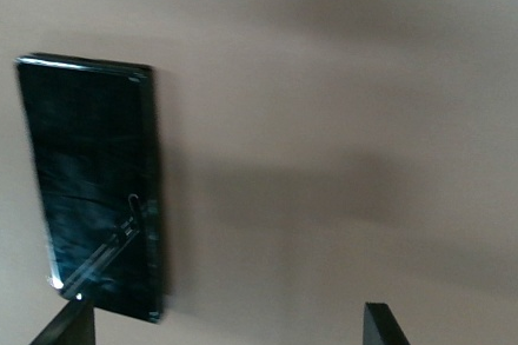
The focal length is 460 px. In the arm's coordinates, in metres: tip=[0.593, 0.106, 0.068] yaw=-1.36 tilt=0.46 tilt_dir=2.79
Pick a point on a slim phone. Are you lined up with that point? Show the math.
Slim phone: at (98, 183)
Where the gripper would land: (276, 197)
Error right in the picture ≈ -0.096 m
Error up in the picture ≈ -0.001 m
Picture right, in the arm's axes = (cos(yaw), sin(yaw)) = (cos(-1.36), sin(-1.36)) = (0.209, -0.978)
Picture up, in the arm's axes = (-sin(yaw), cos(yaw)) = (0.978, 0.209)
Move = error right · picture right + error up · picture up = -0.096 · (0.209, -0.978) + (-0.001) · (0.978, 0.209) = (-0.021, 0.094) m
New position = tip + move = (0.593, 0.106) + (-0.021, 0.094) = (0.572, 0.200) m
Length of the move = √((-0.021)² + 0.094²) = 0.096 m
Lined up (within 0.02 m)? 0.096 ≥ 0.02, so no
